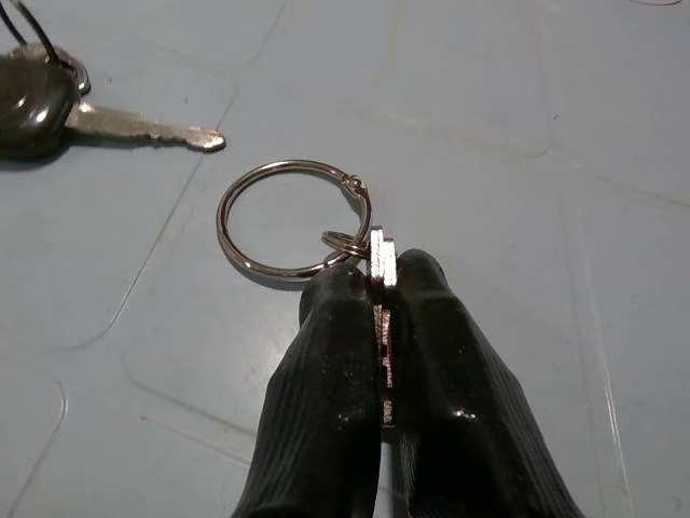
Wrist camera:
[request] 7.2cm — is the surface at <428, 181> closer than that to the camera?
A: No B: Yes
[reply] A
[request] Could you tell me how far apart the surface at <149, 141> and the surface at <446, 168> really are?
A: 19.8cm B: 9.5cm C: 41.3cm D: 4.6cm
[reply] B
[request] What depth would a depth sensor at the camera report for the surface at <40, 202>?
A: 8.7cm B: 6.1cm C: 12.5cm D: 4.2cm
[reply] C
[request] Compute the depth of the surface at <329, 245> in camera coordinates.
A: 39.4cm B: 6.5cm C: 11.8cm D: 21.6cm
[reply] C
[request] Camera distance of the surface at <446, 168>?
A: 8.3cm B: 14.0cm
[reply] B
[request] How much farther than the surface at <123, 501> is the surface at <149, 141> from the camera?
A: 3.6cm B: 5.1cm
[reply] B
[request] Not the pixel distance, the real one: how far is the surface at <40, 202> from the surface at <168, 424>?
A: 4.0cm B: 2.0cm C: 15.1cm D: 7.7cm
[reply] D
